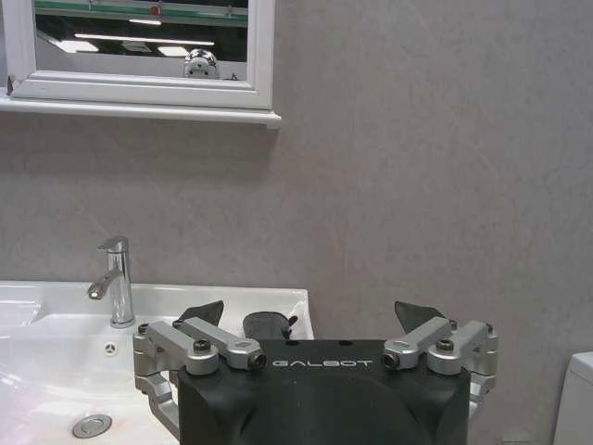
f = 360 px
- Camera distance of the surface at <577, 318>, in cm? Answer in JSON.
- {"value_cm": 91.5}
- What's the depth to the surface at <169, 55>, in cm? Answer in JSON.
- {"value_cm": 70.9}
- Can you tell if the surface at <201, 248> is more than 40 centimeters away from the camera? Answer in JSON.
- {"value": true}
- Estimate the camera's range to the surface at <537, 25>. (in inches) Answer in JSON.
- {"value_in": 31.4}
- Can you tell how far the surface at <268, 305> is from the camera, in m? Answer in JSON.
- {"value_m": 0.826}
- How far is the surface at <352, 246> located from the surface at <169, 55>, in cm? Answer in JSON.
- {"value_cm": 56.8}
